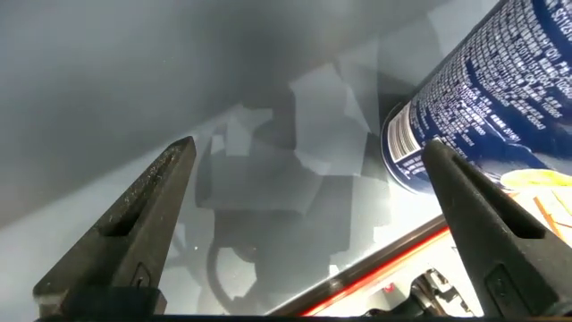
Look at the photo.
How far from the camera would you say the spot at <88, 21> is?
19.4 centimeters
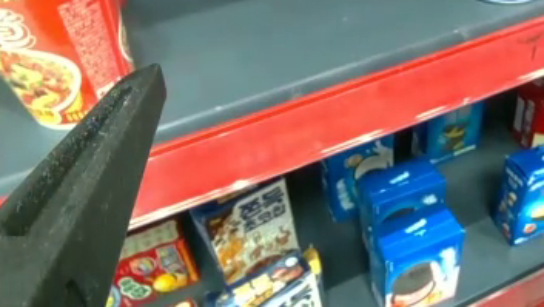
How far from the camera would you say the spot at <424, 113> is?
32.2 centimeters
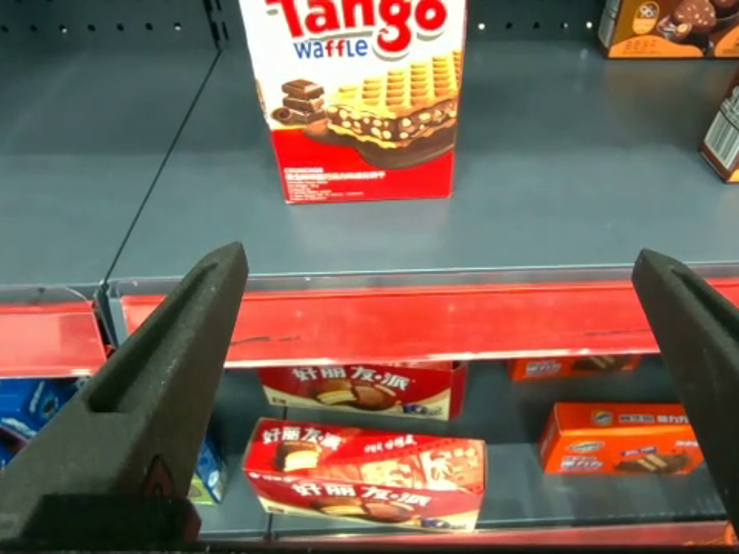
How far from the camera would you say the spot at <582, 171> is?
29.3 centimeters
